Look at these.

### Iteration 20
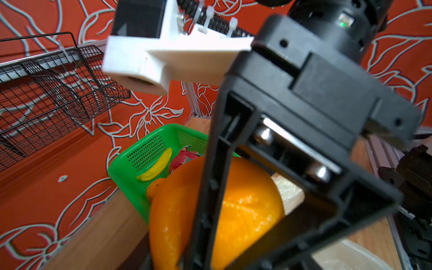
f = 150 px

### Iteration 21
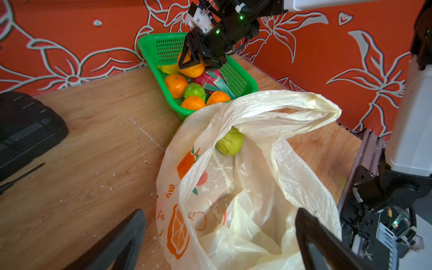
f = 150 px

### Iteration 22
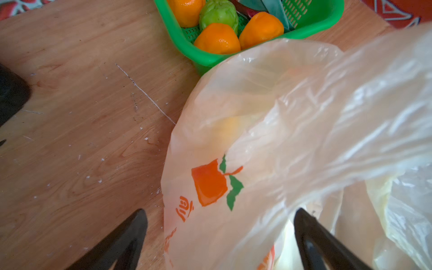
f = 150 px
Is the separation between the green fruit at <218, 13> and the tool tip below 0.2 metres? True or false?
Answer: False
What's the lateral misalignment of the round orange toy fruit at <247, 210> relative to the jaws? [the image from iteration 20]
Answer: Right: 0.012 metres
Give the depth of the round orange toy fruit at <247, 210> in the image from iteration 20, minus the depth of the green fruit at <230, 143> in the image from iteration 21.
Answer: -0.299 metres
